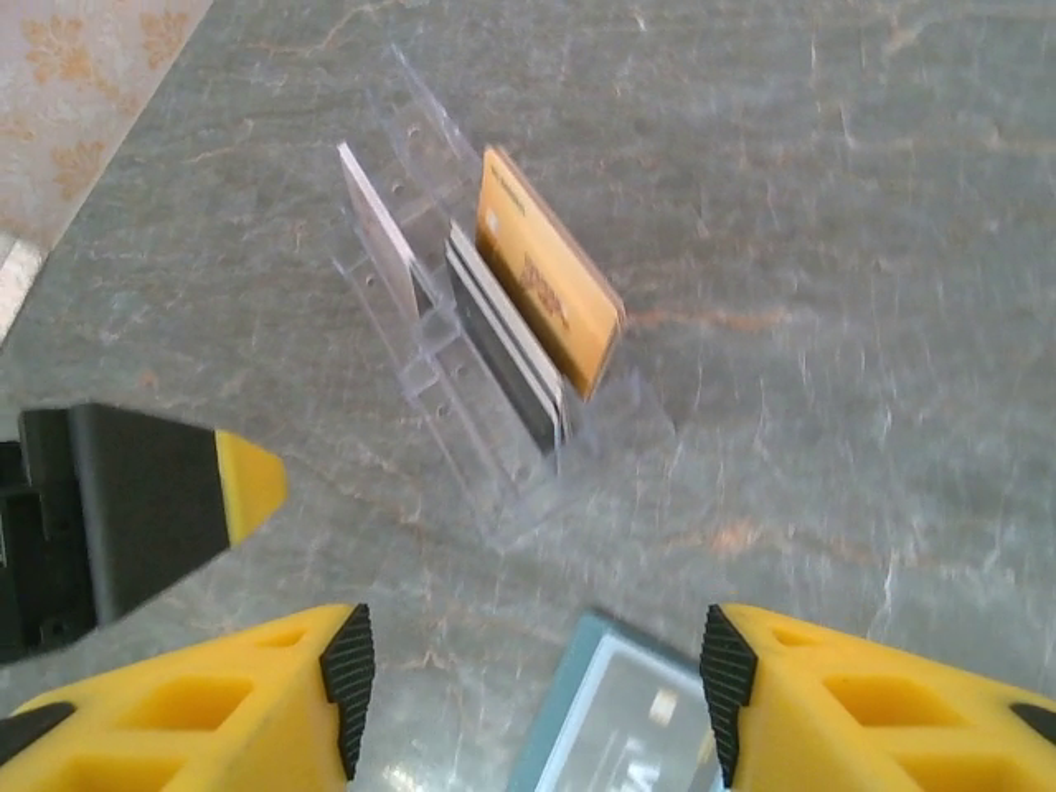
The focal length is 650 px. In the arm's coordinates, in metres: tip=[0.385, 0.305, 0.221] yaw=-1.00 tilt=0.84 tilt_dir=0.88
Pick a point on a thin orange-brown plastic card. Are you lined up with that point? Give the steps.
Thin orange-brown plastic card: at (545, 289)
Going straight down, the gripper lands at: (689, 622)
Offset right in the picture ≈ -0.031 m
Offset up in the picture ≈ 0.113 m
Picture right, in the arm's axes = (cos(yaw), sin(yaw)) = (cos(-1.00), sin(-1.00)) = (0.540, -0.841)
Picture up, in the arm's axes = (-sin(yaw), cos(yaw)) = (0.841, 0.540)
Move = offset right × picture right + offset up × picture up = -0.031 × (0.540, -0.841) + 0.113 × (0.841, 0.540) = (0.078, 0.087) m
New position = tip + move = (0.385, 0.305) + (0.078, 0.087) = (0.463, 0.392) m
Distance to move = √(0.078² + 0.087²) = 0.117 m
Lined up (within 0.02 m)? 0.117 ≥ 0.02, so no
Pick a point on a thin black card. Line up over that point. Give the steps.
Thin black card: at (512, 363)
Going straight down, the gripper lands at: (689, 622)
Offset right in the picture ≈ -0.046 m
Offset up in the picture ≈ 0.090 m
Picture right, in the arm's axes = (cos(yaw), sin(yaw)) = (cos(-1.00), sin(-1.00)) = (0.540, -0.841)
Picture up, in the arm's axes = (-sin(yaw), cos(yaw)) = (0.841, 0.540)
Move = offset right × picture right + offset up × picture up = -0.046 × (0.540, -0.841) + 0.090 × (0.841, 0.540) = (0.051, 0.087) m
New position = tip + move = (0.385, 0.305) + (0.051, 0.087) = (0.436, 0.392) m
Distance to move = √(0.051² + 0.087²) = 0.101 m
Lined up before the move (within 0.02 m)? 0.101 ≥ 0.02, so no
